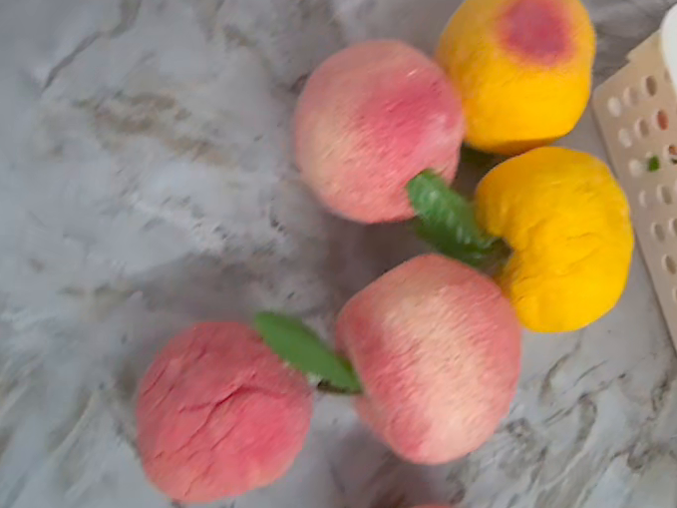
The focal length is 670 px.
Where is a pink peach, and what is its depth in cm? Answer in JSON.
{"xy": [381, 115], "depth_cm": 24.6}
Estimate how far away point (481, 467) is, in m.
0.30
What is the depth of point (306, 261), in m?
0.30
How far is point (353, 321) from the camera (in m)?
0.25
